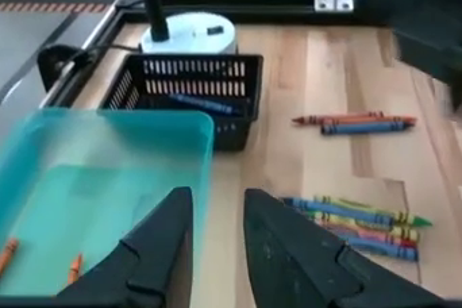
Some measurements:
(1) how far is the teal tray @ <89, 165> away from the gripper tips
[inches]
Solution: 13.8
(2) quick check: the green-tipped crayon @ <405, 219> left or right of the tool tip
Solution: right
(3) What's the depth to the green-tipped crayon @ <405, 219> (inches)?
Solution: 13.8
(4) Based on the wrist camera, what up or down move of the end effector aligns it with the green-tipped crayon @ <405, 219> (inches)? Positive means up.
Solution: -5.2
